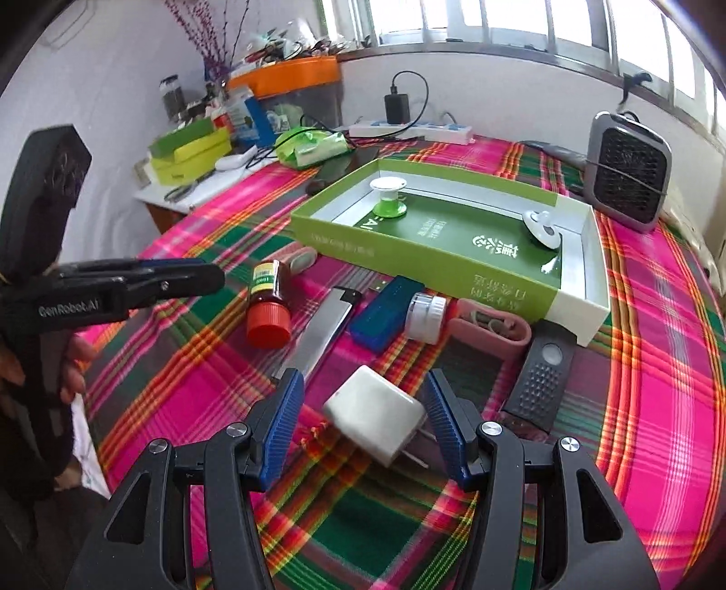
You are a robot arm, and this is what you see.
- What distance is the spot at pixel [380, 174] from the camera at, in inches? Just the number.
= 11.9
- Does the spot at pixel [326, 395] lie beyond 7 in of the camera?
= no
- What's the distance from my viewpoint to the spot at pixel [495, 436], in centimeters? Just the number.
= 7.0
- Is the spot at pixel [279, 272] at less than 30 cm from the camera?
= yes
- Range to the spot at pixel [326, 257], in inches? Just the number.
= 9.0
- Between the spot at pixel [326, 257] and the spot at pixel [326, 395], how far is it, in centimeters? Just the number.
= 12.1
